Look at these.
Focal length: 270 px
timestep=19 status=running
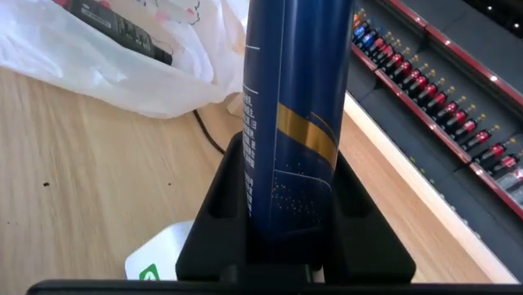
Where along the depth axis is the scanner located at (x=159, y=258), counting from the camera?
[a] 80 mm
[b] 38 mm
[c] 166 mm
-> [c] 166 mm
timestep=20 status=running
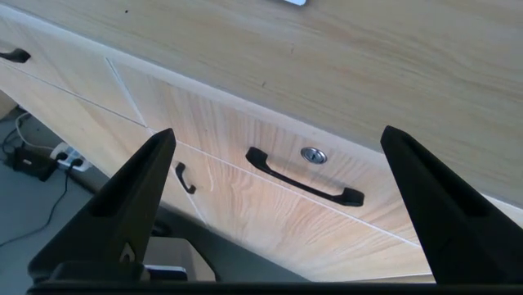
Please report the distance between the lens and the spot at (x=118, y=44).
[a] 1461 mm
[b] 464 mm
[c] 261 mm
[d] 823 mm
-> [c] 261 mm
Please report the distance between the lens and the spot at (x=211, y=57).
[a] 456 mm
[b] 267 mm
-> [b] 267 mm
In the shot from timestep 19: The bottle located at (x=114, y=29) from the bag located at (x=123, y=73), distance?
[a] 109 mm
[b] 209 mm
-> [a] 109 mm
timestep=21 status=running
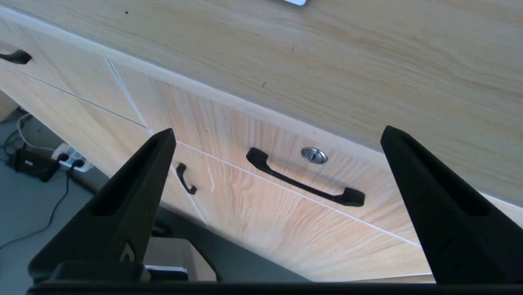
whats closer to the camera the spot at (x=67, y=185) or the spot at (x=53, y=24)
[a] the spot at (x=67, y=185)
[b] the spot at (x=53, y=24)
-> [b] the spot at (x=53, y=24)
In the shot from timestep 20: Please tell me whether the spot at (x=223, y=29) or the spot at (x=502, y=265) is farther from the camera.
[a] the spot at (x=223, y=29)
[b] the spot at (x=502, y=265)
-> [a] the spot at (x=223, y=29)
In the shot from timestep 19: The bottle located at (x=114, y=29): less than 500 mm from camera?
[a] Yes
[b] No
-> [a] Yes
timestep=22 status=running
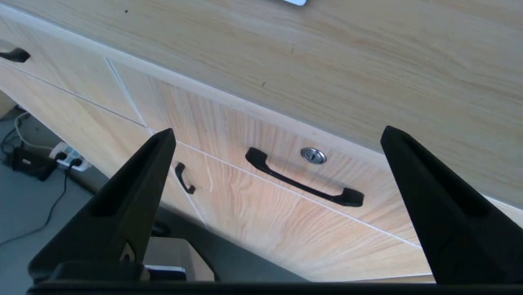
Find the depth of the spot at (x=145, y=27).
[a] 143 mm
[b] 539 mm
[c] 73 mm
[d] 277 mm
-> [d] 277 mm
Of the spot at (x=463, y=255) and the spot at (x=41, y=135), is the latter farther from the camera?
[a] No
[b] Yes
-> [b] Yes
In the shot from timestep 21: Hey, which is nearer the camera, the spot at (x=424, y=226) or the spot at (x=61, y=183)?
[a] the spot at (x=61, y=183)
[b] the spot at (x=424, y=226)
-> [b] the spot at (x=424, y=226)
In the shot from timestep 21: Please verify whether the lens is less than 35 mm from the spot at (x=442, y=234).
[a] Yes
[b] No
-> [b] No
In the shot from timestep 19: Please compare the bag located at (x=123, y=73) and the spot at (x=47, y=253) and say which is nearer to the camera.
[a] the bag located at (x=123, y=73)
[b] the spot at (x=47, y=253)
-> [b] the spot at (x=47, y=253)
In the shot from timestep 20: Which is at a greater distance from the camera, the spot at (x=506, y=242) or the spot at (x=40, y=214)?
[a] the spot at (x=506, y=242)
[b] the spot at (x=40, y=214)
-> [b] the spot at (x=40, y=214)
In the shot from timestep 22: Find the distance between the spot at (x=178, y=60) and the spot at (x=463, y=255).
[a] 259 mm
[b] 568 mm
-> [a] 259 mm
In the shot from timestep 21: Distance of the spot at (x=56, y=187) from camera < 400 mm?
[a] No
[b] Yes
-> [a] No
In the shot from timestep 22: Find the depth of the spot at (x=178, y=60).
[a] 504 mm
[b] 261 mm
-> [b] 261 mm
